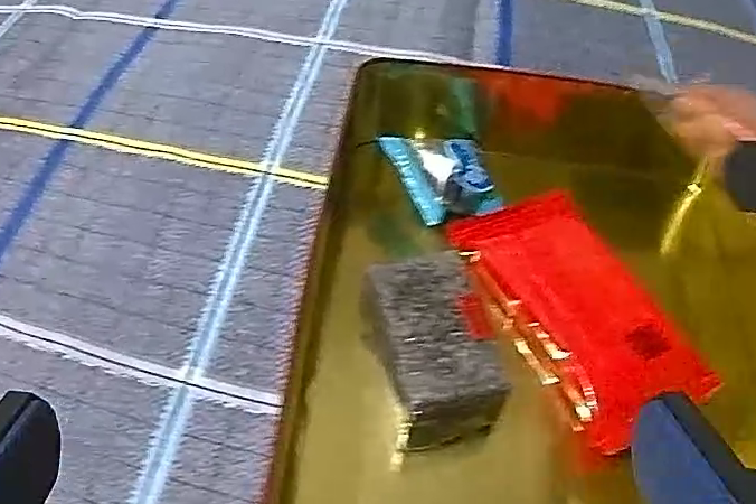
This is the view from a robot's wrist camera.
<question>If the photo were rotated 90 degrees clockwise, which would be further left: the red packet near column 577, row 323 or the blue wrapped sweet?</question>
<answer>the red packet</answer>
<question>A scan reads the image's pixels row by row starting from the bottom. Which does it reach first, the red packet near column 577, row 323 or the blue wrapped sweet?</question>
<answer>the red packet</answer>
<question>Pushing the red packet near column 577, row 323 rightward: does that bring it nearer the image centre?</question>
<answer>no</answer>
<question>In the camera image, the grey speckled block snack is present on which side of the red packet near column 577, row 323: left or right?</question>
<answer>left</answer>
